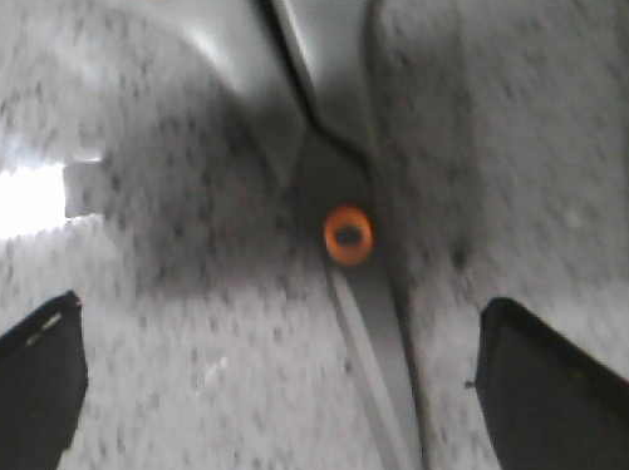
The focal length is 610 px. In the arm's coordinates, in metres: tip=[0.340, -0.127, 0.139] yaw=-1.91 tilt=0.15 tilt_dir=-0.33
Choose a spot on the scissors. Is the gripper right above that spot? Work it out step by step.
Scissors: at (293, 70)
Spot straight below the gripper: (292, 276)
Error right in the picture: about 0.002 m
Error up in the picture: about 0.049 m
Picture right, in the arm's axes = (cos(yaw), sin(yaw)) = (cos(-1.91), sin(-1.91)) = (-0.333, -0.943)
Picture up, in the arm's axes = (-sin(yaw), cos(yaw)) = (0.943, -0.333)
Move = error right * picture right + error up * picture up = 0.002 * (-0.333, -0.943) + 0.049 * (0.943, -0.333) = (0.046, -0.018) m
New position = tip + move = (0.340, -0.127) + (0.046, -0.018) = (0.386, -0.145) m
Distance to move = sqrt(0.046^2 + (-0.018)^2) = 0.049 m
Lined up (within 0.02 m)? 0.049 >= 0.02, so no
